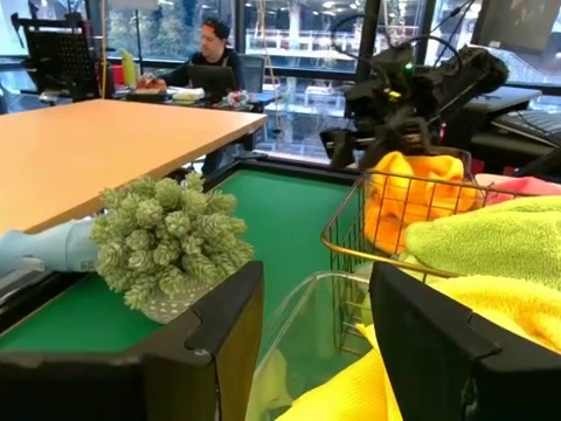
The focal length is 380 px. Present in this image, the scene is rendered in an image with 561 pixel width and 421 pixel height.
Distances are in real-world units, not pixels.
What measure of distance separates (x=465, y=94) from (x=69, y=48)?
7.528ft

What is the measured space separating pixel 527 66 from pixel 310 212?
3.410 m

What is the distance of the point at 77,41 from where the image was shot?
2168mm

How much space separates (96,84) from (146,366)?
2.592 meters

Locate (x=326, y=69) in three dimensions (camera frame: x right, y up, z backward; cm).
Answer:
(40.0, 122.6, -330.9)

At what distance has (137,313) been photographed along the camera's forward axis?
39.1 cm

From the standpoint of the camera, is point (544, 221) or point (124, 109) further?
point (124, 109)

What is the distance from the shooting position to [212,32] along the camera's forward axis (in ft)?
8.654

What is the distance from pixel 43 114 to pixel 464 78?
3.994 feet

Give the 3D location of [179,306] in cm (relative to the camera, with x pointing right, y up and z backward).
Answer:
(-9.2, -8.8, -34.2)

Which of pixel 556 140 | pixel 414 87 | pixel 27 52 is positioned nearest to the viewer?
pixel 414 87

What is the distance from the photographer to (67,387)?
0.035 meters

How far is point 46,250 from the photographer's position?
40.0 centimetres

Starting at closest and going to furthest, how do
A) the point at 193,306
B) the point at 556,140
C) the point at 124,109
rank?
the point at 193,306 → the point at 556,140 → the point at 124,109

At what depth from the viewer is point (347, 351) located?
35.1cm

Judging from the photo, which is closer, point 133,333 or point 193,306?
point 193,306

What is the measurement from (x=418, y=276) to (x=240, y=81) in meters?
2.534

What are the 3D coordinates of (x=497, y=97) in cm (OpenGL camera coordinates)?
(63.3, 32.9, -111.1)

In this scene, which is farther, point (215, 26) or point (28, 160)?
point (215, 26)

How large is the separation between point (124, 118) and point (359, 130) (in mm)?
872

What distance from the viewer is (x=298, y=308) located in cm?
27.9

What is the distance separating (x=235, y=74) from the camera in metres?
2.481

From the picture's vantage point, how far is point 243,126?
118.6 cm
